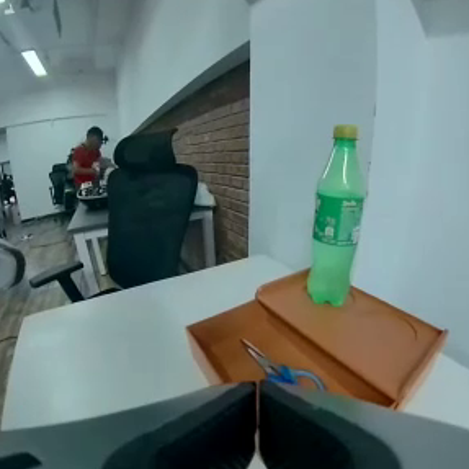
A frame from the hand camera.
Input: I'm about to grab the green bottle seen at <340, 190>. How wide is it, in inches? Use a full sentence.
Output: The green bottle seen at <340, 190> has a width of 2.1 in.
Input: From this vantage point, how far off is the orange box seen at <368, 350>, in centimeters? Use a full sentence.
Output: The distance between the lens and the orange box seen at <368, 350> is 26.0 cm.
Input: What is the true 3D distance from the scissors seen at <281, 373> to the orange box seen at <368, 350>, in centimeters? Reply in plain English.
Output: Straight-line distance, the scissors seen at <281, 373> to the orange box seen at <368, 350>: 11.1 cm.
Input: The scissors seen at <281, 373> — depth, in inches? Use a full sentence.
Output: The depth of the scissors seen at <281, 373> is 11.7 in.
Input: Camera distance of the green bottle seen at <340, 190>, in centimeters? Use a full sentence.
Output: The distance between the lens and the green bottle seen at <340, 190> is 27.2 cm.
